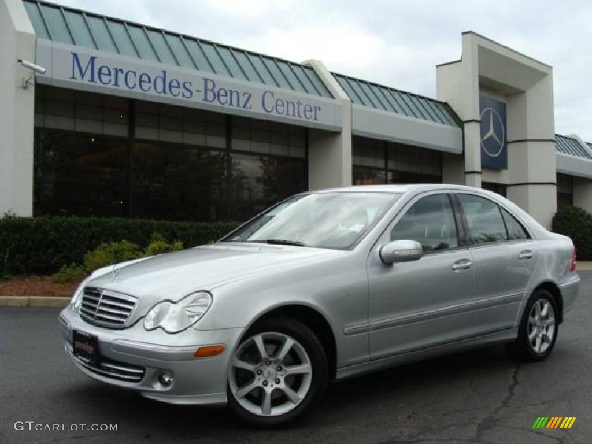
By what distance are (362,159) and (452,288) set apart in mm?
16268

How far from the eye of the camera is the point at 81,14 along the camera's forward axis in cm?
1420

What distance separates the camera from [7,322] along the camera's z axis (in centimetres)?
753

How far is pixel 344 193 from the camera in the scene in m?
5.05

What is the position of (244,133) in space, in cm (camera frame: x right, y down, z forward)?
(-149, -254, 1730)

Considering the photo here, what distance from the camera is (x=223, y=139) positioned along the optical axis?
662 inches

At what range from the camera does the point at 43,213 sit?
44.3ft

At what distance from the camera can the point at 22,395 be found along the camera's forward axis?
4.29m

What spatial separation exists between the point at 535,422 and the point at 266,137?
582 inches

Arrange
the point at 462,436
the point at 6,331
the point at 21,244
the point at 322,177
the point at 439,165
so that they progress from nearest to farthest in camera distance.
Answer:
the point at 462,436
the point at 6,331
the point at 21,244
the point at 322,177
the point at 439,165

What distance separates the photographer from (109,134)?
14680 millimetres

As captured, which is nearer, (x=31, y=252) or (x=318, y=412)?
(x=318, y=412)

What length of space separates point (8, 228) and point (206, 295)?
8.93 meters

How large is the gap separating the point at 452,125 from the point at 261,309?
20.5m

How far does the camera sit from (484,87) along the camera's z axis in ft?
84.7

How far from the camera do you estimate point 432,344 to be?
14.6 ft

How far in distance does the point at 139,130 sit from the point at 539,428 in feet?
43.2

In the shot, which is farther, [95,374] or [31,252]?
[31,252]

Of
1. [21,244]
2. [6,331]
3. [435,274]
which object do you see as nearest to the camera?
[435,274]

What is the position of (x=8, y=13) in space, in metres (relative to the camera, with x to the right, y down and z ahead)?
(-5.78, -4.21, 12.10)

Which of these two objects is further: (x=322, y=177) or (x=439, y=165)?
(x=439, y=165)

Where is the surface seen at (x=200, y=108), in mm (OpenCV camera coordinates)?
(-2343, -2782, 14719)

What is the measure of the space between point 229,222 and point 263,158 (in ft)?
10.4
